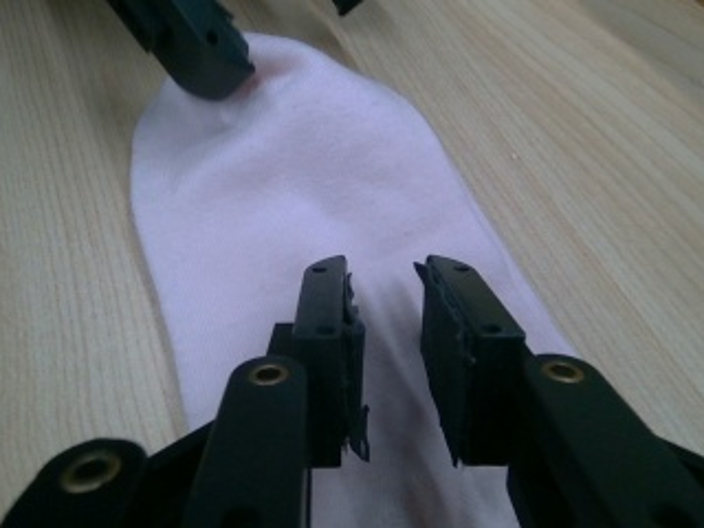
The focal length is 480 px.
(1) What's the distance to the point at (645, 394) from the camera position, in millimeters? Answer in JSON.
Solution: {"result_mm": 109}
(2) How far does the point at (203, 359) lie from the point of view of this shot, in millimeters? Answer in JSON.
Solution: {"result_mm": 99}
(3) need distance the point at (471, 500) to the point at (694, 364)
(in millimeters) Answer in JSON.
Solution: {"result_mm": 68}
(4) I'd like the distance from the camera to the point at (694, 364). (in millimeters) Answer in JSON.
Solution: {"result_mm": 113}
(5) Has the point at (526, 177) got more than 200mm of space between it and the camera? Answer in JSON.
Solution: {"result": false}
